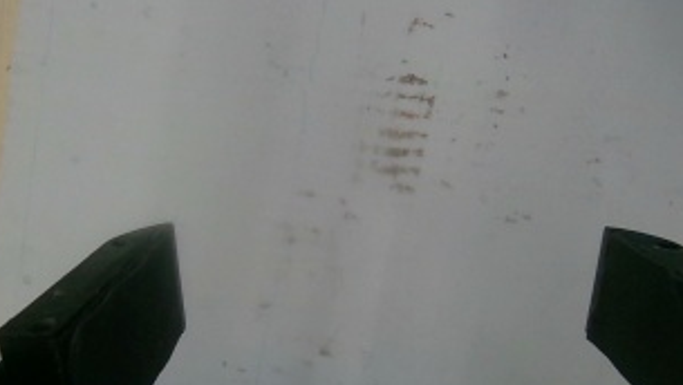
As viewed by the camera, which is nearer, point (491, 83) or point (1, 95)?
point (491, 83)

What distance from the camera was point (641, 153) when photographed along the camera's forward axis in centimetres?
29.2

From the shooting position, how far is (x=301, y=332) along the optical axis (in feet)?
1.033

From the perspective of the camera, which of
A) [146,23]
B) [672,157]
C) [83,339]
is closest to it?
[83,339]

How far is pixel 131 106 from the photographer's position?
0.319 meters

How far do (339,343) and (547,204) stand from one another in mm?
157

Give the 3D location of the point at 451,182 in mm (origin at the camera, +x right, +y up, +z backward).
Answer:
(68, 6, -302)

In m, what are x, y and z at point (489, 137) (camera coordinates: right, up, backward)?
(0.090, 0.033, -0.299)

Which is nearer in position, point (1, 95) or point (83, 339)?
point (83, 339)

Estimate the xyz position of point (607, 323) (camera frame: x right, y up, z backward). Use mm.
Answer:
(47, -23, -85)

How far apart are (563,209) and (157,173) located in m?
0.258

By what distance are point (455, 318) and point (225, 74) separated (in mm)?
213

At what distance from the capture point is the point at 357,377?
31.3 centimetres

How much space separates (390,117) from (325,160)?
48 mm

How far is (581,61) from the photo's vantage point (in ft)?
0.961

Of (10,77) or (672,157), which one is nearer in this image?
(672,157)

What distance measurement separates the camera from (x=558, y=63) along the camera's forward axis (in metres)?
0.294

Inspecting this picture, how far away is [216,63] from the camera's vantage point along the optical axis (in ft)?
1.024

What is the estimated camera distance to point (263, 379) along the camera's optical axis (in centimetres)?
31.9

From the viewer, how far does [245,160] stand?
0.313 metres

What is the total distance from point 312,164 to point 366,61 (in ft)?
0.235

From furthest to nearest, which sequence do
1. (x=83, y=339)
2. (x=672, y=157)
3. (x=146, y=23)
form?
1. (x=146, y=23)
2. (x=672, y=157)
3. (x=83, y=339)

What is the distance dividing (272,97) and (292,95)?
13 millimetres
